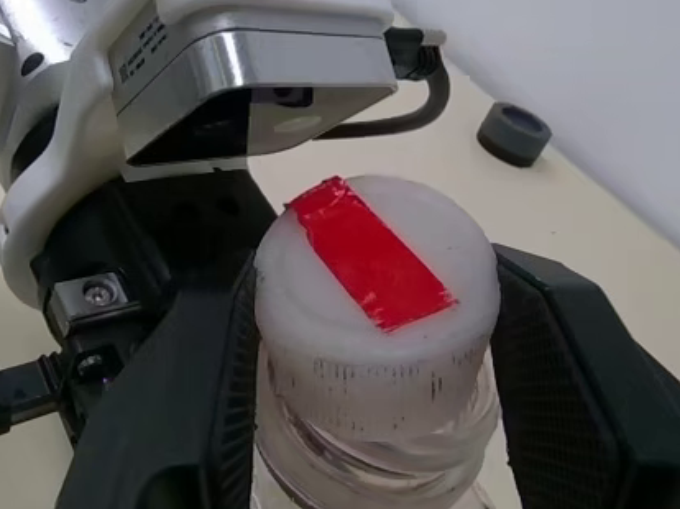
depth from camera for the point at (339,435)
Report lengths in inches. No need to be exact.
Approximately 4 in.

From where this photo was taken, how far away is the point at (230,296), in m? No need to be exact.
Roughly 0.08 m from the viewpoint.

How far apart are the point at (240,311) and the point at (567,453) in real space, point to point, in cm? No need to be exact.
~4 cm

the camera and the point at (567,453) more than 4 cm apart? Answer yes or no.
yes

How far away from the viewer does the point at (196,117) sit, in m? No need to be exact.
Looks like 0.10 m.

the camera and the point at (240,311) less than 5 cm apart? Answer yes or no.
no

